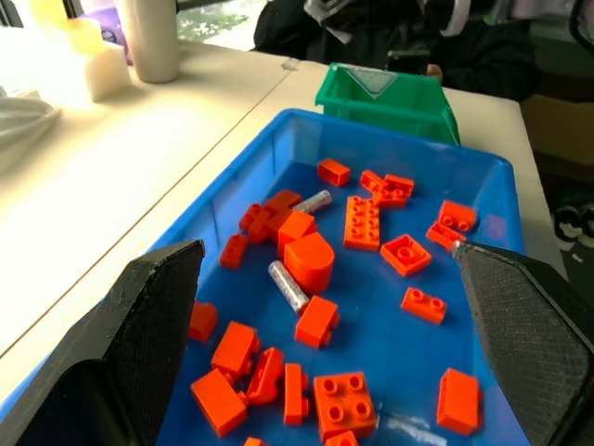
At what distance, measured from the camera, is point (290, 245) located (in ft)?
0.867

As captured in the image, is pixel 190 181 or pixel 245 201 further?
pixel 190 181

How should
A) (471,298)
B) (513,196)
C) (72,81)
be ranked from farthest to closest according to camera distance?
(72,81) > (513,196) > (471,298)

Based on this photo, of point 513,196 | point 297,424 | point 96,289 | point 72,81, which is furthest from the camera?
point 72,81

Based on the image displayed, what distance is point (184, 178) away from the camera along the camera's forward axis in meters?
0.362

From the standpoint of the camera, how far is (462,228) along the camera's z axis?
12.87 inches

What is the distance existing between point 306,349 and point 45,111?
0.408 meters

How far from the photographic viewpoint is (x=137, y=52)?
0.504 m

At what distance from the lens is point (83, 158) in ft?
1.257

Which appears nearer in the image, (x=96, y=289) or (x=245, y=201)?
(x=96, y=289)

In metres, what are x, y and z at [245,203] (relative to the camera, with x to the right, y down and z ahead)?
(-0.043, -0.018, 0.313)

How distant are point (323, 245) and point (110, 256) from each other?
0.543 feet

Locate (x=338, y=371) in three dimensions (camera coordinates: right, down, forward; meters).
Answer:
(0.026, 0.091, 0.227)

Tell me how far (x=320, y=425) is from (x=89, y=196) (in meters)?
0.285

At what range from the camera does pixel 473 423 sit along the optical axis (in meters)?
0.197

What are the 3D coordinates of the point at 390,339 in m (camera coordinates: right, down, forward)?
(0.063, 0.077, 0.246)

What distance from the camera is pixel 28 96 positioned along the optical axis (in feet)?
1.310

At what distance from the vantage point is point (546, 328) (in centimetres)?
6.4

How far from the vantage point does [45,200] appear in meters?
0.331

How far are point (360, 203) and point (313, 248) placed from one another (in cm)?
9.0

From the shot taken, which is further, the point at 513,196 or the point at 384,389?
the point at 513,196

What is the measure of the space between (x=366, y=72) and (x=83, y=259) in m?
0.366

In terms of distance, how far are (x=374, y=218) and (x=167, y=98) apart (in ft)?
1.153
